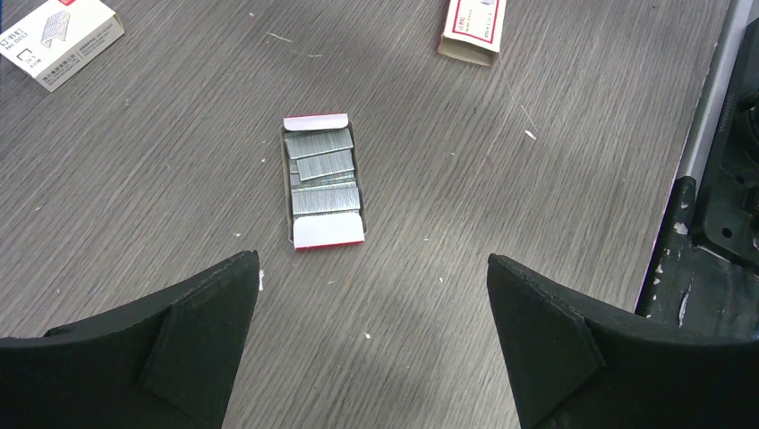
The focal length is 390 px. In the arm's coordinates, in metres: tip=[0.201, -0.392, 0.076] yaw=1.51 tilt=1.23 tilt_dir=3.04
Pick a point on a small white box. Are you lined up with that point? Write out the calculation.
Small white box: at (67, 31)
Going straight down, the gripper lands at: (363, 289)
Error right in the picture ≈ -0.166 m
Error up in the picture ≈ 0.133 m
Picture right, in the arm's axes = (cos(yaw), sin(yaw)) = (cos(1.51), sin(1.51)) = (0.061, 0.998)
Picture up, in the arm's axes = (-sin(yaw), cos(yaw)) = (-0.998, 0.061)
Move = error right × picture right + error up × picture up = -0.166 × (0.061, 0.998) + 0.133 × (-0.998, 0.061) = (-0.143, -0.158) m
New position = tip + move = (0.201, -0.392) + (-0.143, -0.158) = (0.058, -0.550) m
Length of the move = √((-0.143)² + (-0.158)²) = 0.213 m
Lined up (within 0.02 m)? 0.213 ≥ 0.02, so no
